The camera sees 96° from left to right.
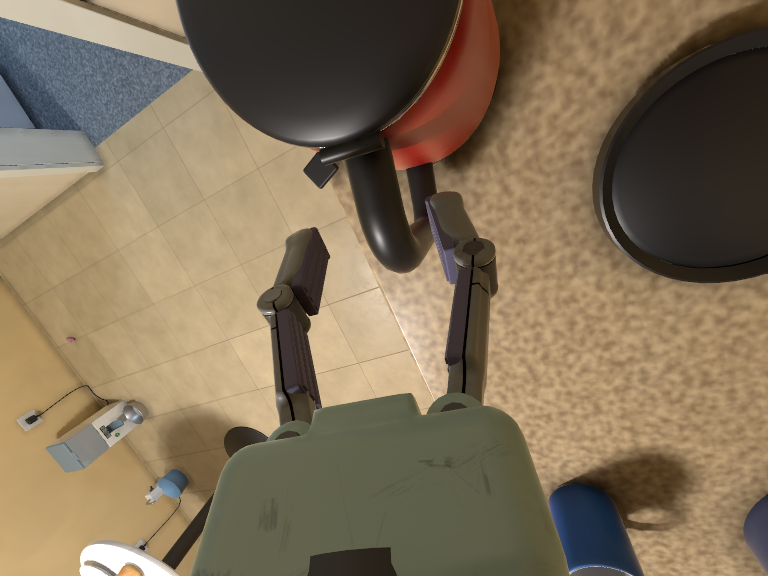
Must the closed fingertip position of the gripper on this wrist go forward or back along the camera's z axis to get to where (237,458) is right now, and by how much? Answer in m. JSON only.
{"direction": "back", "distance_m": 0.067}

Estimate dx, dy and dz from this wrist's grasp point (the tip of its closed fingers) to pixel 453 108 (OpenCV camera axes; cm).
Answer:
(4.2, -8.4, 6.2)

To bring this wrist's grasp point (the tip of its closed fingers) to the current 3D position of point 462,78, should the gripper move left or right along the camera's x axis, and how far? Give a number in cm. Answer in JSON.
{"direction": "right", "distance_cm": 4.2}

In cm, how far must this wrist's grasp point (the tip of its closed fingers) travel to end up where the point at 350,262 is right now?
127.2

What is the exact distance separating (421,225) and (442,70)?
0.354 feet

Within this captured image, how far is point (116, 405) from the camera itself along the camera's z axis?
2.071m

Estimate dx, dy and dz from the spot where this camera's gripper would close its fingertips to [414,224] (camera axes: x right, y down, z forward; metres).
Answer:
(0.024, -0.029, 0.112)

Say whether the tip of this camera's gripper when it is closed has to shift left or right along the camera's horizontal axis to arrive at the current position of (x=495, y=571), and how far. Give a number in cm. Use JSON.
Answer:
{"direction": "right", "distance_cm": 1.6}

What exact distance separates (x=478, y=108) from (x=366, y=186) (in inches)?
5.49

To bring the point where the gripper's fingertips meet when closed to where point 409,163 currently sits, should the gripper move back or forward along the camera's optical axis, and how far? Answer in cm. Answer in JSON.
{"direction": "forward", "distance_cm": 13.3}

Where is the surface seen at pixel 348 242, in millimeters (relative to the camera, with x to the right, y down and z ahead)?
(-140, -179, 1360)

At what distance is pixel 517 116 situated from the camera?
29.9 cm

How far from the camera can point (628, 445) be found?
0.388 m

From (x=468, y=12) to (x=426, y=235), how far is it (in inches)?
4.55

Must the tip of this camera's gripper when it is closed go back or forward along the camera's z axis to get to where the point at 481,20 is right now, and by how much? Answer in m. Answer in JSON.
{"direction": "forward", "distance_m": 0.034}

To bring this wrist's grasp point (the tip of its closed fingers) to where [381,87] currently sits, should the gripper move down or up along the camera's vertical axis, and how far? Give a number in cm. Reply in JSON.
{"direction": "up", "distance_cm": 6.2}

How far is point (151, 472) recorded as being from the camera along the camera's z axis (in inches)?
92.30

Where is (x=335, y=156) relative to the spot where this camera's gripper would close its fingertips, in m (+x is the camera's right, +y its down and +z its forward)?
(-0.018, -0.042, 0.021)

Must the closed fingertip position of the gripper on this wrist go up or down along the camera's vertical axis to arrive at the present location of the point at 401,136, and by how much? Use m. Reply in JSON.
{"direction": "up", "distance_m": 0.060}

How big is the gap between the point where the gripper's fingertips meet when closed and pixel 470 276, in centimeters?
4.6
